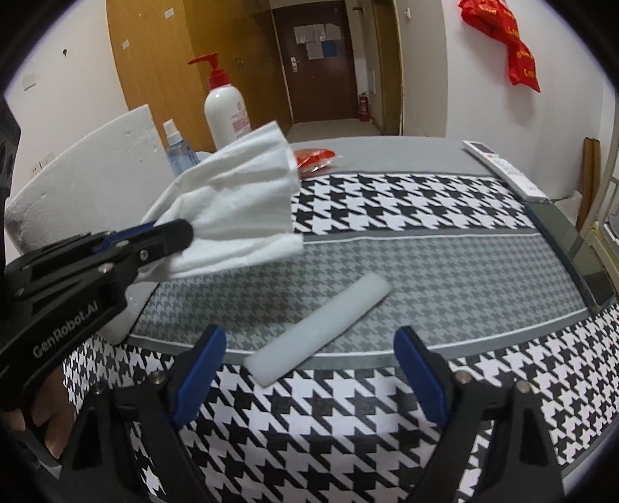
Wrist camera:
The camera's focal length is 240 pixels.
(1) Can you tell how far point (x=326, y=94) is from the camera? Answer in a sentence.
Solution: I'd estimate 3050 mm.
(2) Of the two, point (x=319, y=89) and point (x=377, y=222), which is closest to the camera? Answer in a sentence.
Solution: Point (x=377, y=222) is closer to the camera.
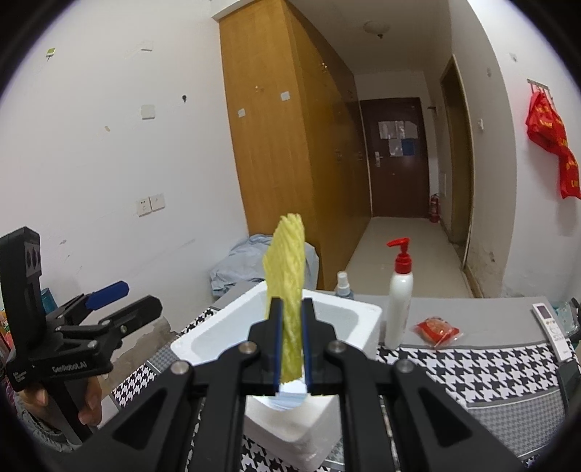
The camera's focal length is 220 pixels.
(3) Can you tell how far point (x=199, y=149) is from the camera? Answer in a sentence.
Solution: I'd estimate 1241 mm.
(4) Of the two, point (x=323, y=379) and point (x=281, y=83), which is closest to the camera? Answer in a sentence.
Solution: Point (x=323, y=379) is closer to the camera.
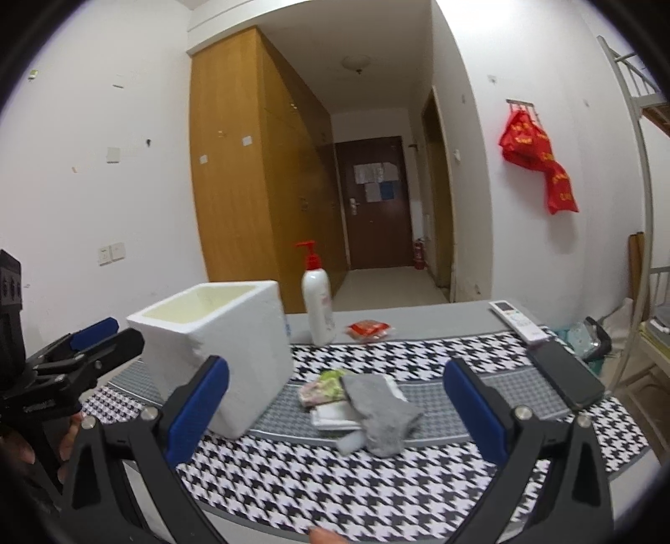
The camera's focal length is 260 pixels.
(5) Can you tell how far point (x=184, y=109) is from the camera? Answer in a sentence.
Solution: I'd estimate 1295 mm.
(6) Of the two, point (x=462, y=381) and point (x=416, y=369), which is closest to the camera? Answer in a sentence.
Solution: Point (x=462, y=381) is closer to the camera.
